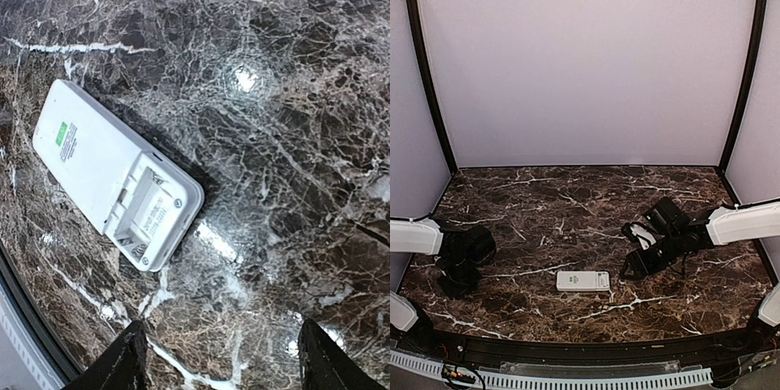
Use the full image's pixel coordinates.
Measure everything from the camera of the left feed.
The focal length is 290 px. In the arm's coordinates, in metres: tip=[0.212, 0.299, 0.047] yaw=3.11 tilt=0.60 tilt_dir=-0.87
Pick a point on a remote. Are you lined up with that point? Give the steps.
Remote: at (115, 183)
Where the gripper would land, going straight down: (256, 298)
Error right in the image: about -0.069 m
Error up in the image: about 0.054 m
Image right, in the arm's axes = (cos(yaw), sin(yaw)) = (cos(3.11), sin(3.11)) = (-1.000, 0.032)
Image up, in the arm's axes = (-sin(yaw), cos(yaw)) = (-0.032, -1.000)
Move = error right * image right + error up * image up = -0.069 * (-1.000, 0.032) + 0.054 * (-0.032, -1.000) = (0.067, -0.056) m
Goal = tip + move = (0.212, 0.299) + (0.067, -0.056) = (0.279, 0.243) m
Distance to move = sqrt(0.067^2 + (-0.056)^2) = 0.087 m
Lined up (within 0.02 m)? 0.087 >= 0.02, so no
